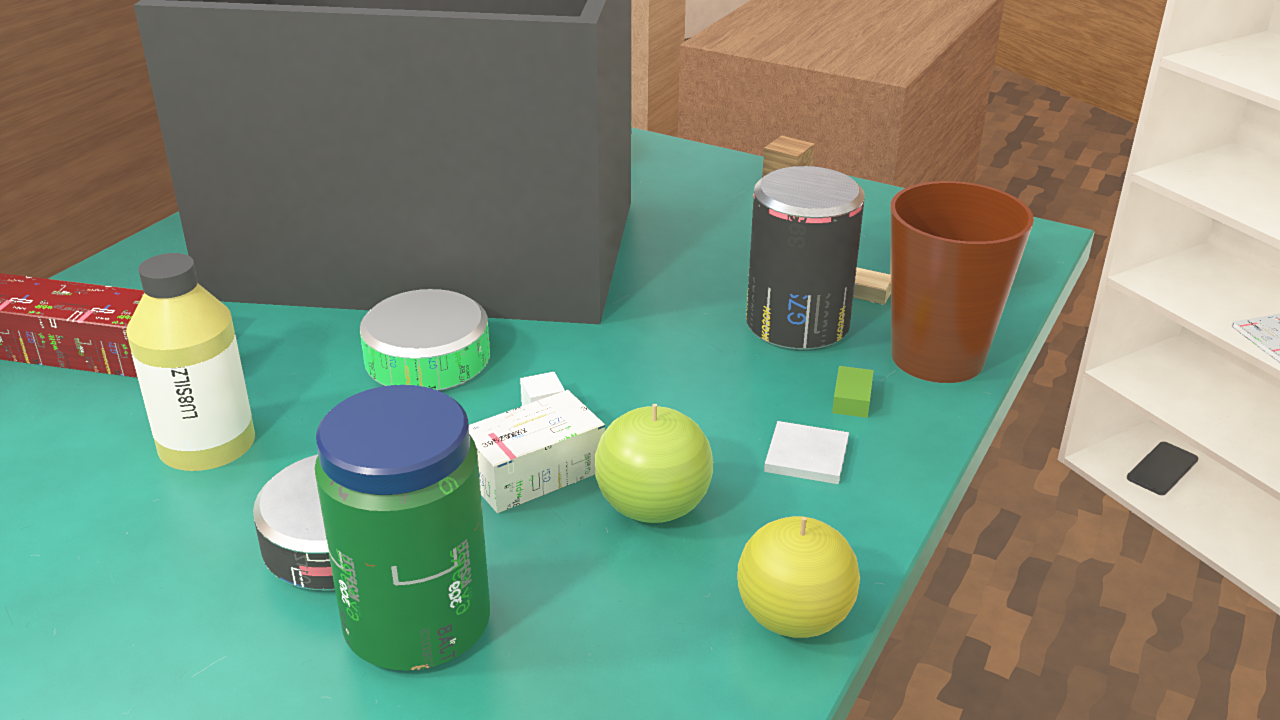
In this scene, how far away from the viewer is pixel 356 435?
22.42 inches

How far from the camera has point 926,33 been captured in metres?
2.55

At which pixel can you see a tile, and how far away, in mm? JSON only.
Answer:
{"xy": [807, 452], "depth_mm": 760}

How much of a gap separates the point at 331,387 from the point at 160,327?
14.4cm

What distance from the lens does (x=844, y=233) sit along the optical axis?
2.690 feet

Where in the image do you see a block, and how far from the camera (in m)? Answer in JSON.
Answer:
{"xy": [852, 391], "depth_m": 0.804}

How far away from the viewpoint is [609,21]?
0.84 m

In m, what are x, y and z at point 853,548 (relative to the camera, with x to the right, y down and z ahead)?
(0.120, 0.106, 0.697)

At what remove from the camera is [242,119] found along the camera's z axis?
83.7cm

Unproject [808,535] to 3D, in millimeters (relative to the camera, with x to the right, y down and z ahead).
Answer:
(84, 87, 620)

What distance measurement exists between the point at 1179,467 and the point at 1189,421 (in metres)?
0.21

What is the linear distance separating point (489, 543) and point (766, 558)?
16.9cm

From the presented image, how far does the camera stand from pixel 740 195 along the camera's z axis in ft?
3.53

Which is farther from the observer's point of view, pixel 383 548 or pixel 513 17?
pixel 513 17

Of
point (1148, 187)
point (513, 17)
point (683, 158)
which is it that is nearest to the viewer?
point (513, 17)

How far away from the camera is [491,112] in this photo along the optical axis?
2.673ft

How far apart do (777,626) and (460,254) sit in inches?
15.09

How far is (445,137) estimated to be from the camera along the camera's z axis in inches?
32.60
